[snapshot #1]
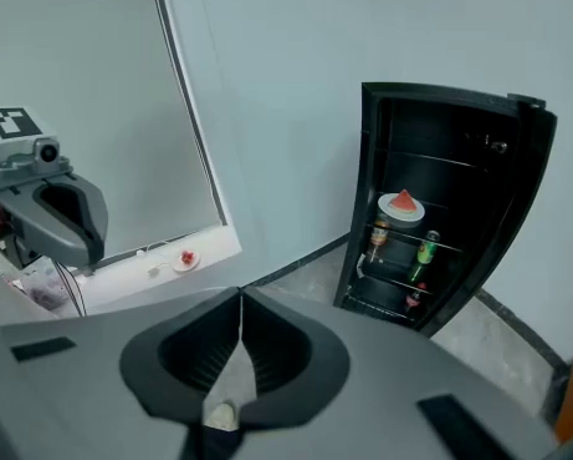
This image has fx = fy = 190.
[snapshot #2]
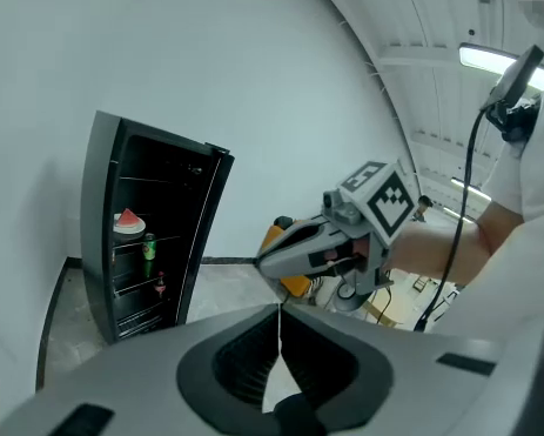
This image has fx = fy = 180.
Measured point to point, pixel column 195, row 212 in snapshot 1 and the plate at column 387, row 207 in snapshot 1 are 882 mm apart.
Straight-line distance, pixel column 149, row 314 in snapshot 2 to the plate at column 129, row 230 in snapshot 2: 559 mm.
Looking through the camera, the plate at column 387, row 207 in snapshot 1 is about 609 mm away.
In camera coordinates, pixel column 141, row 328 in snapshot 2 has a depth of 735 mm.
